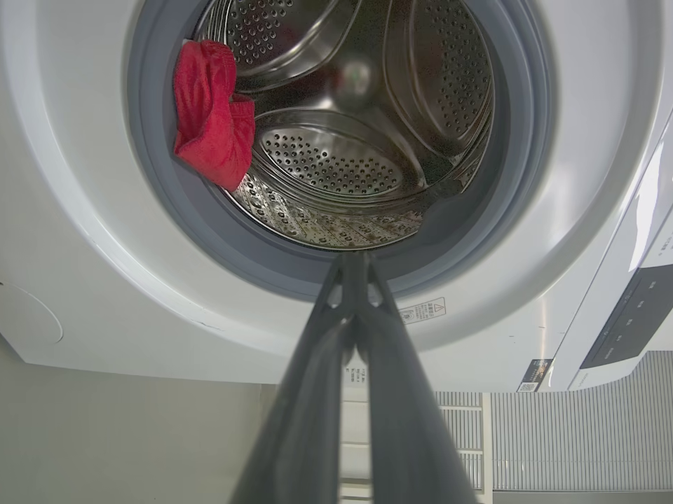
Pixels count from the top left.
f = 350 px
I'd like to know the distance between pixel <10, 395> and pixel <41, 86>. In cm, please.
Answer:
46 centimetres.
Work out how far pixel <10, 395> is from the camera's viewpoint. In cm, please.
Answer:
50 centimetres.
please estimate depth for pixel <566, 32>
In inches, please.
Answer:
9 inches.
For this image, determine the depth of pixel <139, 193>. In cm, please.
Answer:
33 centimetres.
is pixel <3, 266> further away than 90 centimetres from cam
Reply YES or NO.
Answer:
NO.
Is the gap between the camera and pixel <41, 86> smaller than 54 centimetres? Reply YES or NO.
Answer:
YES.
